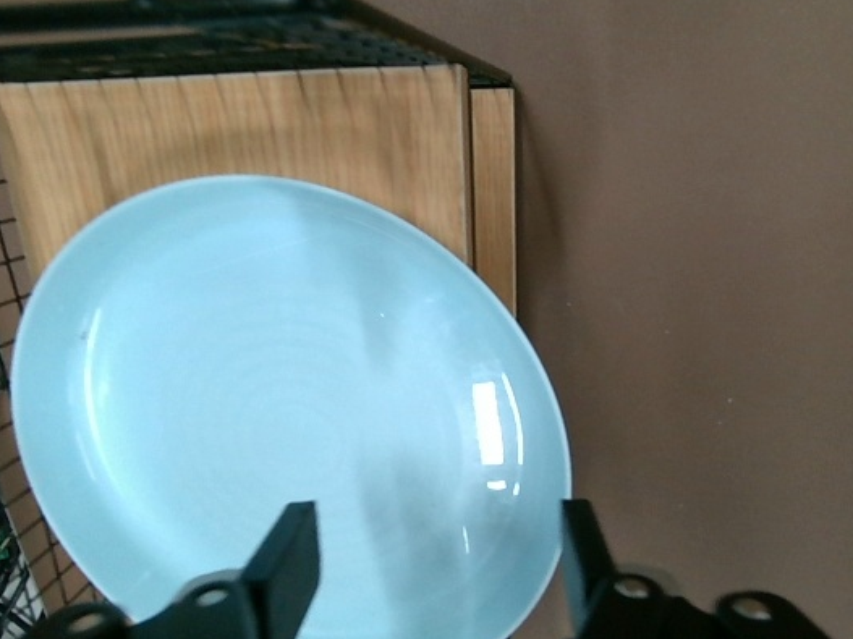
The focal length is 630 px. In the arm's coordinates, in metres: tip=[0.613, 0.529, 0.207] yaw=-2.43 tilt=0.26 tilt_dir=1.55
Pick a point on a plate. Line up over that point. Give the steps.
Plate: at (243, 345)
Spot straight below the gripper: (466, 446)
Error right in the image ≈ -0.073 m
Error up in the image ≈ 0.031 m
Image right, in the arm's axes = (cos(yaw), sin(yaw)) = (cos(-2.43), sin(-2.43)) = (-0.757, -0.653)
Image up, in the arm's axes = (-sin(yaw), cos(yaw)) = (0.653, -0.757)
Move = error right * image right + error up * image up = -0.073 * (-0.757, -0.653) + 0.031 * (0.653, -0.757) = (0.076, 0.024) m
Target = tip + move = (0.613, 0.529) + (0.076, 0.024) = (0.689, 0.553) m
Distance to move = sqrt(0.076^2 + 0.024^2) = 0.080 m
Lined up to begin with (within 0.02 m)? 0.080 >= 0.02, so no
